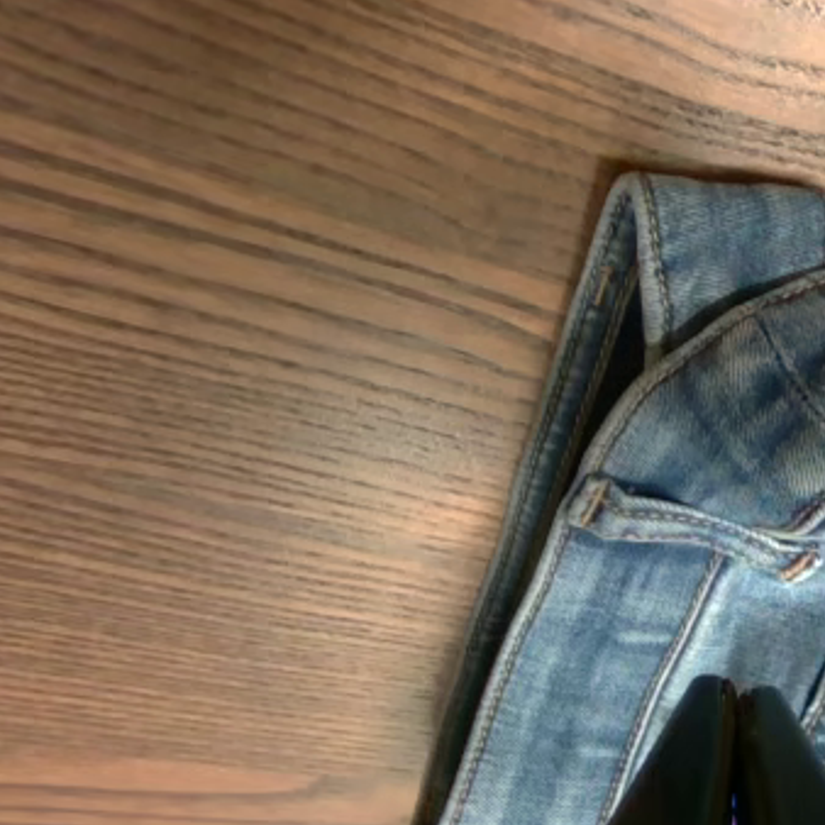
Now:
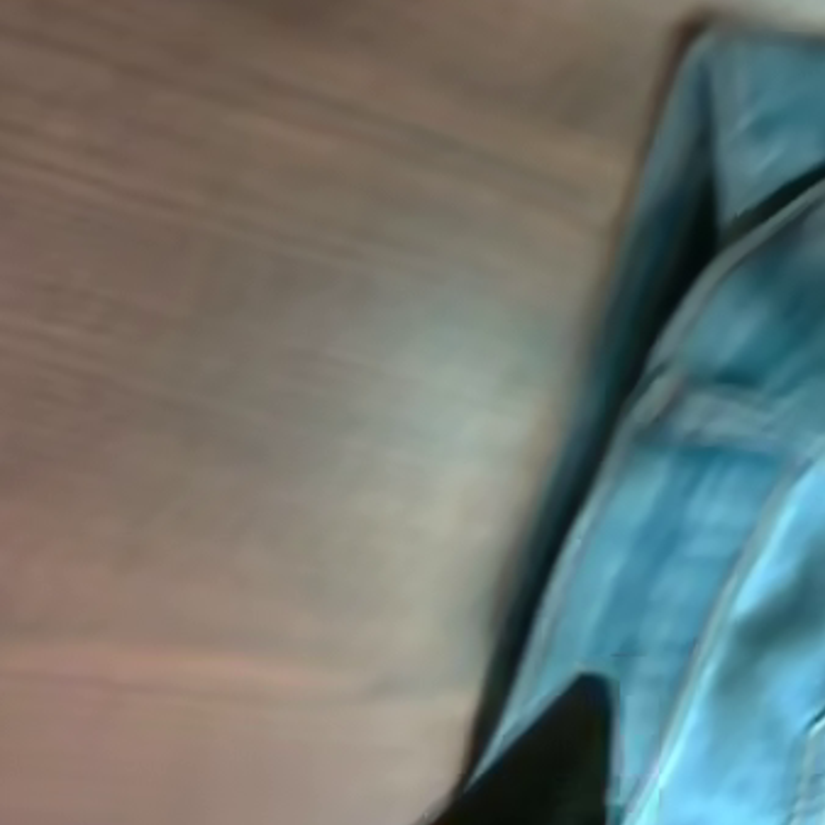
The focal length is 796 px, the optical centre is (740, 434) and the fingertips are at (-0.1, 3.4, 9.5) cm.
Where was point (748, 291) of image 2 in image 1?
[668, 407]
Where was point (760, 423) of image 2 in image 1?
[686, 530]
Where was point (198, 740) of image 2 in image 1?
out of view
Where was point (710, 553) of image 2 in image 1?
[642, 645]
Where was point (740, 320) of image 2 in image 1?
[664, 431]
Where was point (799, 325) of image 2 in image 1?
[717, 438]
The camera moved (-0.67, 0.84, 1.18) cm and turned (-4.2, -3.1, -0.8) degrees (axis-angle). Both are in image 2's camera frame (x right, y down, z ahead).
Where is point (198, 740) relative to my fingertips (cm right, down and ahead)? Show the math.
Match in image 1: out of view, so can't triangulate
Depth by eye ≈ 22.9 cm
Right of the camera ≈ -15.8 cm
Down from the camera ≈ 8.9 cm
From the fingertips = (right, down, depth) − fingertips = (-15.8, 8.9, 22.9) − (-0.1, 3.4, 9.5) = (-15.7, 5.5, 13.4) cm
Is that point where the fingertips would close? no
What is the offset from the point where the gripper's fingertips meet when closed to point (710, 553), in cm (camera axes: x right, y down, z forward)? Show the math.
Match in image 1: (642, 645)
Lens distortion: small
Corrected for the turn = (642, 645) rotated by (4.2, 3.1, 0.8) degrees = (684, 582)
Parallax in y = 582 − 553 = 29 px
Pixels from centre = 582 − 434 = 148 px
Depth = (focal length × move down − pixels from centre × move ahead) ÷ parallax = (796 × 0.84 − 148 × 1.18) ÷ 29 = (668.64 − 174.64) ÷ 29 = 494 ÷ 29 = 17.0 cm
Right of the camera = (x − centre x) × depth ÷ focal length = (710 − 740) × 17.0 ÷ 796 = -0.6 cm
Down from the camera = (y − centre y) × depth ÷ focal length = (553 − 434) × 17.0 ÷ 796 = 2.5 cm
From the fingertips = (right, down, depth) − fingertips = (-0.6, 2.5, 17.0) − (-0.1, 3.4, 9.5) = (-0.5, -0.9, 7.5) cm
Is that point where the fingertips would close? no
